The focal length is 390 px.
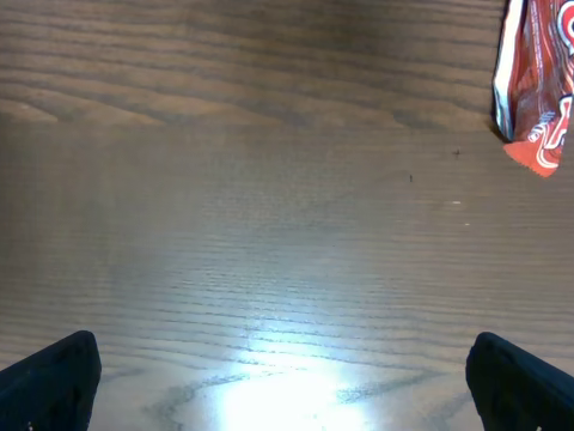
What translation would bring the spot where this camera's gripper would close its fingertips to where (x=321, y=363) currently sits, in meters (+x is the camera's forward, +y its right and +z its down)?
(0.193, 0.027, 0.076)

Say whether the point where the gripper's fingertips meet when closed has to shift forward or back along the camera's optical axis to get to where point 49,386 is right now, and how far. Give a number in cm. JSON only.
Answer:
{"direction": "back", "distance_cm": 2.0}

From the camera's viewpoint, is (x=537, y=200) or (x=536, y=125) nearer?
(x=536, y=125)

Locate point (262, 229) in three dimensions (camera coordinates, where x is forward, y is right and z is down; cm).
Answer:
(28.1, -1.8, 1.0)

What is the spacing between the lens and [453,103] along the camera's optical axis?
0.917ft

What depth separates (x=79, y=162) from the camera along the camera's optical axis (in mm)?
274

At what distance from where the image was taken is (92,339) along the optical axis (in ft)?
0.307

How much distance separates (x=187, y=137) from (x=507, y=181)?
0.234 meters

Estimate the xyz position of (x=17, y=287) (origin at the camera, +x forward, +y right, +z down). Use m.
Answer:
(0.278, -0.197, 0.053)

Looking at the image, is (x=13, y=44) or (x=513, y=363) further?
(x=13, y=44)

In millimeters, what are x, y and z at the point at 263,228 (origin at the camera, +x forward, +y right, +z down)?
(281, -17, 9)

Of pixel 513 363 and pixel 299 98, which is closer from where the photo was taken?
pixel 513 363

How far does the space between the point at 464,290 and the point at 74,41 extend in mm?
332

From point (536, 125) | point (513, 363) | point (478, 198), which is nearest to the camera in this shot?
point (513, 363)

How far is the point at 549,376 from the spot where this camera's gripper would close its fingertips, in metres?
0.056

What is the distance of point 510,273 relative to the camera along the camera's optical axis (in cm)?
28.8

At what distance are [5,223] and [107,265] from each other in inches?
3.11

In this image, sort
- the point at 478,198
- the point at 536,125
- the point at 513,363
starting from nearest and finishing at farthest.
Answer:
the point at 513,363
the point at 536,125
the point at 478,198

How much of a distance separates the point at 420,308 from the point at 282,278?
0.104 m

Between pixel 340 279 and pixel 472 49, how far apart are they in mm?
190

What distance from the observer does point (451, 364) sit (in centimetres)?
29.1

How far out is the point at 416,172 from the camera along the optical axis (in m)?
0.282

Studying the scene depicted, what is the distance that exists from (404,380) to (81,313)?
0.244 meters

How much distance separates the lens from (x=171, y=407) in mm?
287

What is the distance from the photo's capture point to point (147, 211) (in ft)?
0.911

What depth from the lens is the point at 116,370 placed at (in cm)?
28.4

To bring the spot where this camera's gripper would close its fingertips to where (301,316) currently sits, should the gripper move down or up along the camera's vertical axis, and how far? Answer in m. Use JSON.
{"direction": "down", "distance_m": 0.040}
